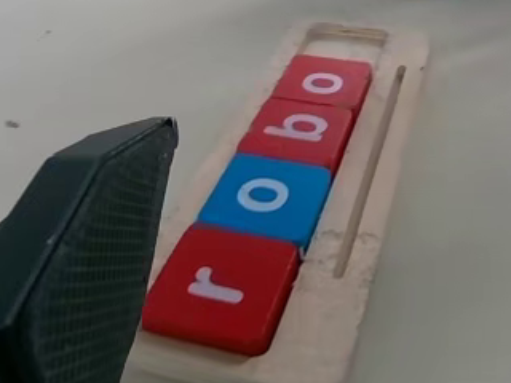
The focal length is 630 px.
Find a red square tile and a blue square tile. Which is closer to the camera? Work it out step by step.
Red square tile: at (221, 292), depth ≈ 16.0 cm
Blue square tile: at (262, 197), depth ≈ 18.9 cm
Depths: 16.0 < 18.9
Answer: red square tile
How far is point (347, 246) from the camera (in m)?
0.183
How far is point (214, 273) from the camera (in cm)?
16.6
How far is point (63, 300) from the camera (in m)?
0.064
